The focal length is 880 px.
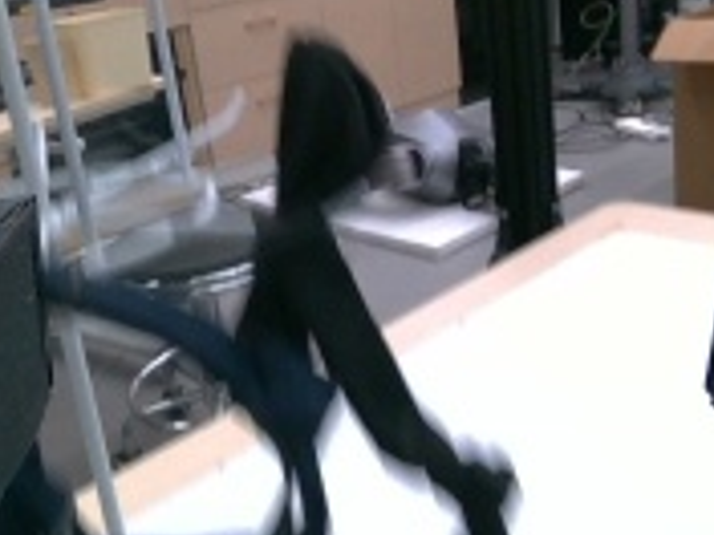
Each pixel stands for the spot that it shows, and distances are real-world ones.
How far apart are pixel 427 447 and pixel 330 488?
267mm

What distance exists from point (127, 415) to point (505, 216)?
2.659 ft

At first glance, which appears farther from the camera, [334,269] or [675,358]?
[675,358]

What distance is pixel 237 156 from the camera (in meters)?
3.071

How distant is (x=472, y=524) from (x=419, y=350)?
1.234 feet

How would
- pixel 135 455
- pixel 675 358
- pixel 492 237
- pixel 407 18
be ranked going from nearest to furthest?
pixel 675 358
pixel 135 455
pixel 492 237
pixel 407 18

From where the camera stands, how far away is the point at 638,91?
11.538 feet

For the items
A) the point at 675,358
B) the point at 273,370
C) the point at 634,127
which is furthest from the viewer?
the point at 634,127

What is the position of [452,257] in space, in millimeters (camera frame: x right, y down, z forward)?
(246, -29, 2356)

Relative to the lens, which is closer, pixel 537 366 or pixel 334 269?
pixel 334 269

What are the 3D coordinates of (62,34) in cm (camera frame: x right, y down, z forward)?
(-54.3, -42.9, 156.1)

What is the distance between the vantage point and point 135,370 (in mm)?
1921

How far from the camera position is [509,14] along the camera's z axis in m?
1.450

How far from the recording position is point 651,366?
528 mm

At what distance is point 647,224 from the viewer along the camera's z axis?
0.771 m

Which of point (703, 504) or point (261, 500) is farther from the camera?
point (261, 500)

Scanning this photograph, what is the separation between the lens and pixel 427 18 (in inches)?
140.16

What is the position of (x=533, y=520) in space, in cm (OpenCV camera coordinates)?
(7.9, 11.5, 41.7)

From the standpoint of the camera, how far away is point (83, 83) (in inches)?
62.49

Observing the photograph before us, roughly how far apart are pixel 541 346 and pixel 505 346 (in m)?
0.022

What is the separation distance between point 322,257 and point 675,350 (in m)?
0.397

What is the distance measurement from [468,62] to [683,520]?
3.489 m

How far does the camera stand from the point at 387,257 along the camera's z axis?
2.397 meters
